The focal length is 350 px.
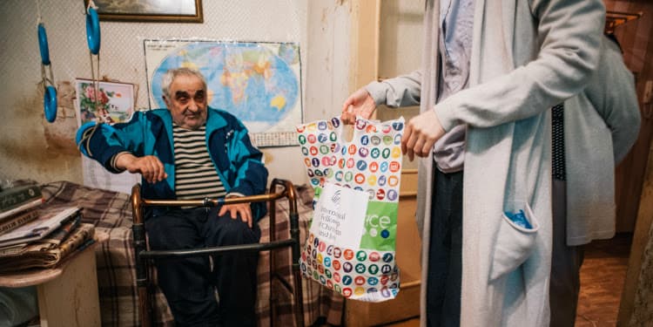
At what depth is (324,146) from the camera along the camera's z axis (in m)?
0.98

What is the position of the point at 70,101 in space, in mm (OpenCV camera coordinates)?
(-1594, -386, 2154)

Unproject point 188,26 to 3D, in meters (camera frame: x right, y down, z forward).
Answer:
(-0.90, -0.89, 2.25)

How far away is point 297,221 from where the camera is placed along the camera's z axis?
1294 mm

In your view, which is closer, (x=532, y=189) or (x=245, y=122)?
(x=532, y=189)

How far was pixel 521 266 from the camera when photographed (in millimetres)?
747

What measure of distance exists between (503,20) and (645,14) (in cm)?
304

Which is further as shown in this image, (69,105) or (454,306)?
(69,105)

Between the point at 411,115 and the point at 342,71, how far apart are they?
44cm

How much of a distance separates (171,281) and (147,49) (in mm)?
1560

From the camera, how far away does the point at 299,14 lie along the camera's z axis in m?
2.40

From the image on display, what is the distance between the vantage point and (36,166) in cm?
220

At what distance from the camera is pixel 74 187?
2.07 meters

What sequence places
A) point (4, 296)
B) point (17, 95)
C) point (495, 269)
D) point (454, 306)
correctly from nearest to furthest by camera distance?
point (495, 269) < point (454, 306) < point (4, 296) < point (17, 95)

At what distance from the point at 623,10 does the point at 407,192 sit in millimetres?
2465

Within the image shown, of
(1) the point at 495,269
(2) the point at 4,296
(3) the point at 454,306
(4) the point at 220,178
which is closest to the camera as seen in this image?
(1) the point at 495,269

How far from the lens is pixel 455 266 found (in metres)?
0.86

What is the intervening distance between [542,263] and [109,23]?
2521 millimetres

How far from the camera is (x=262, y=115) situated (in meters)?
2.44

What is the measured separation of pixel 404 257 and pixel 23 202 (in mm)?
1550

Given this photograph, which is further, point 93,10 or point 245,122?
point 245,122

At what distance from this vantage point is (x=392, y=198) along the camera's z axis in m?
0.88

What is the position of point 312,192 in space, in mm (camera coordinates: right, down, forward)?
(-89, 179, 2150)
